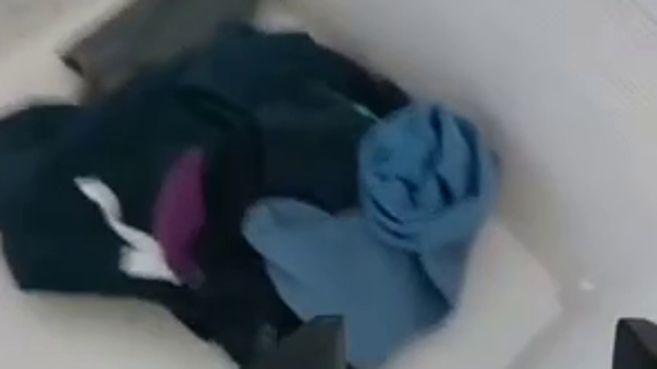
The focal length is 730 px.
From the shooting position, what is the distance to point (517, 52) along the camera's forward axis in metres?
0.329

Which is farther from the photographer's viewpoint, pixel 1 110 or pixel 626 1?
pixel 1 110

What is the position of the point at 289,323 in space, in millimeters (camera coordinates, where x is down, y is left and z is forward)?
(64, 17, 336)

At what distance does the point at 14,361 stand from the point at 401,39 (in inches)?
10.21

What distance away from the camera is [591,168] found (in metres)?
0.337

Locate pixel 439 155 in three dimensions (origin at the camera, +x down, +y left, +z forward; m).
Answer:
(-0.014, -0.055, 0.348)

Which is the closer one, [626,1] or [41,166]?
[626,1]

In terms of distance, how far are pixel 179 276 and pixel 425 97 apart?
173 millimetres

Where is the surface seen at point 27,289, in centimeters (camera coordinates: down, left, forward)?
(5.0, 14.0, 35.7)

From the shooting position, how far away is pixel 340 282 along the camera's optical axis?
333mm

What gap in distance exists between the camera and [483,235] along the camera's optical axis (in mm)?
413

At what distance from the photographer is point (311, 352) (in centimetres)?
8.7

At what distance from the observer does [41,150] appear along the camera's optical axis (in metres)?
0.365

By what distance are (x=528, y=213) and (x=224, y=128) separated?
17.4 centimetres

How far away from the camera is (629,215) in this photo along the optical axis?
0.333 meters

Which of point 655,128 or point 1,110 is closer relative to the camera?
point 655,128

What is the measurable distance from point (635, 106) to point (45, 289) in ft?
0.920

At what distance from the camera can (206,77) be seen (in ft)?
1.197

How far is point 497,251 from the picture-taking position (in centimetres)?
40.9

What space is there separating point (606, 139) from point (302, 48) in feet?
0.556
